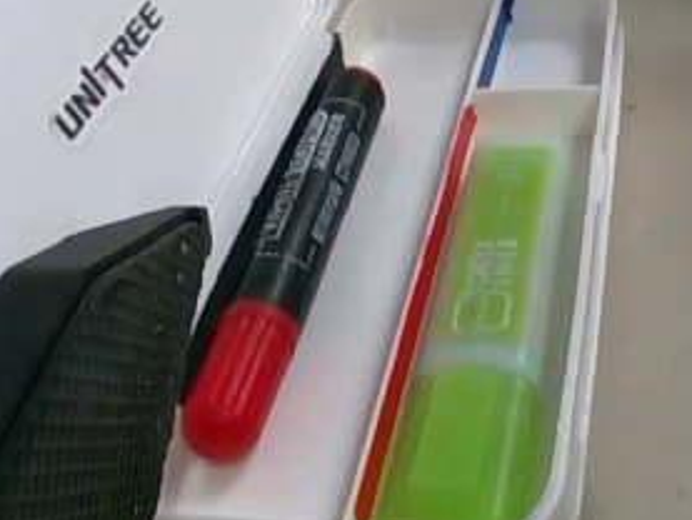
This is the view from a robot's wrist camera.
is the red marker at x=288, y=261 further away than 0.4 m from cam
no

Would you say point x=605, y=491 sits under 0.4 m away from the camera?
yes

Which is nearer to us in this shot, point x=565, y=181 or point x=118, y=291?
point x=118, y=291

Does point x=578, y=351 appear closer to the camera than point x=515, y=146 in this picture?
yes

